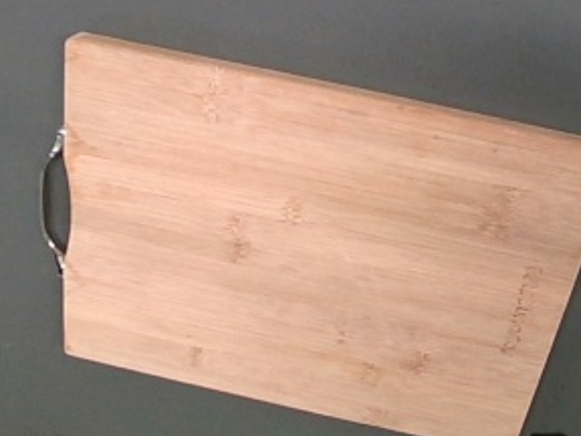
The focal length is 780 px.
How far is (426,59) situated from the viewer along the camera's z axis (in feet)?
1.459

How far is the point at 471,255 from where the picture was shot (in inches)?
18.89

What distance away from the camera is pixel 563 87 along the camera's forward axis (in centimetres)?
43.6

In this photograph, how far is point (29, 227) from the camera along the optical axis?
55.4cm

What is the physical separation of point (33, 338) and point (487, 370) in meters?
0.332

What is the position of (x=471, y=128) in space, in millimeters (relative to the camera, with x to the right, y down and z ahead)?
(105, -52, 443)

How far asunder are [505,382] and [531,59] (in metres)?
0.219

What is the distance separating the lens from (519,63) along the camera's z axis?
1.427ft

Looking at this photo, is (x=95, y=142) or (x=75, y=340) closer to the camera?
(x=95, y=142)

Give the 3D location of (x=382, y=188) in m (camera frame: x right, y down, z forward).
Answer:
(0.056, -0.018, 0.472)

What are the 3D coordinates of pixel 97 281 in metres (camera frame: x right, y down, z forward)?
(-0.131, 0.043, 0.549)

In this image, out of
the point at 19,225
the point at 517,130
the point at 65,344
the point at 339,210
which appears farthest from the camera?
the point at 65,344

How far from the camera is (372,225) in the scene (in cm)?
48.4

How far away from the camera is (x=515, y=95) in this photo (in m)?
0.443

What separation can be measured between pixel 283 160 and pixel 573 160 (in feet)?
0.563

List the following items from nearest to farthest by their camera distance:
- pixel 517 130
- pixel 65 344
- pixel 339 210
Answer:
1. pixel 517 130
2. pixel 339 210
3. pixel 65 344

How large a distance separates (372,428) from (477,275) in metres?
0.158

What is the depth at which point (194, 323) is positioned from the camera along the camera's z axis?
54.9cm

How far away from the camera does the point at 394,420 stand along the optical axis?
55.3 cm

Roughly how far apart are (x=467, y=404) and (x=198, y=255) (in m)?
0.209

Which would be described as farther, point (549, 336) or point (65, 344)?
point (65, 344)

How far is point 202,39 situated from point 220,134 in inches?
2.26

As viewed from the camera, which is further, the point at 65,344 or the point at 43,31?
the point at 65,344
